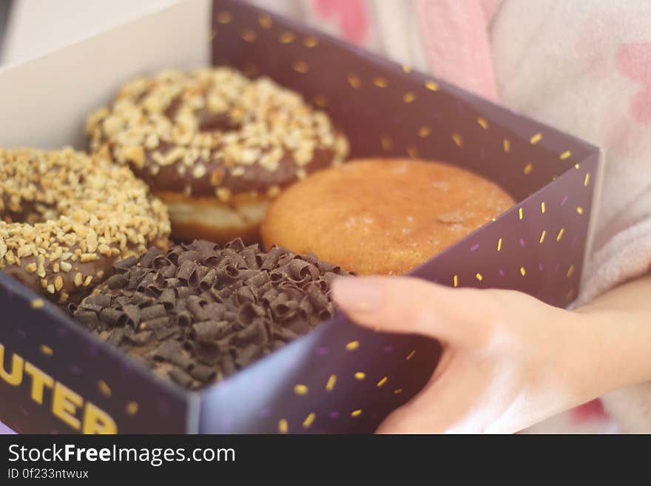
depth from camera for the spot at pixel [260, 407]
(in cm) 32.8cm
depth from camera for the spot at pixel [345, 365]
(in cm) 34.4cm
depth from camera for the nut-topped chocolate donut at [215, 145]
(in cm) 47.5cm
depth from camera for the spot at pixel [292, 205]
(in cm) 45.6cm
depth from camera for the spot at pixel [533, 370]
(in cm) 36.0cm
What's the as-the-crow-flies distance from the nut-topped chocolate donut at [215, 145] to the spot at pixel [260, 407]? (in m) 0.167m
